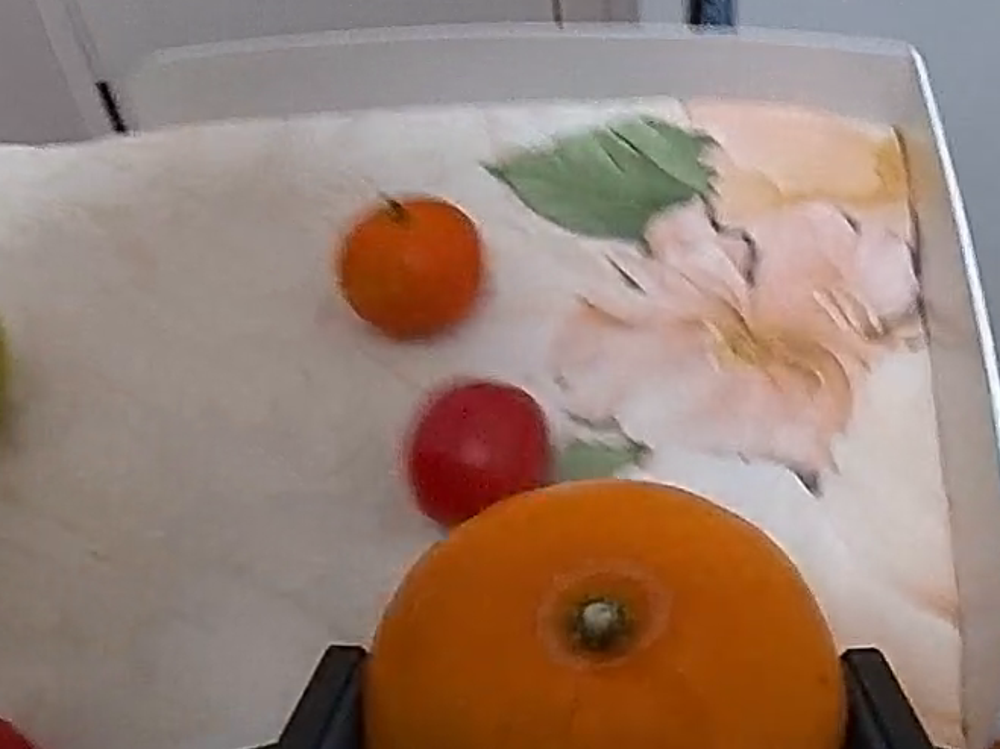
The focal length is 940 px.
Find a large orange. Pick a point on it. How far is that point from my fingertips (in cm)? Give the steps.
Where the fingertips would meet: pixel (604, 690), depth ≈ 12.9 cm
Large orange: pixel (607, 710), depth ≈ 8.9 cm
Forward = object depth - fingertip depth = 8.9 - 12.9 = -4.0 cm
Right of the fingertips ≈ 0.0 cm
Down from the fingertips ≈ -0.9 cm
Total distance = √(forward² + right² + down²) = √((-4.0)² + 0.0² + (-0.9)²) = 4.1 cm
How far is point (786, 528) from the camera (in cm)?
19.1
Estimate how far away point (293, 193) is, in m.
0.281
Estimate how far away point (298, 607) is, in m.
0.189
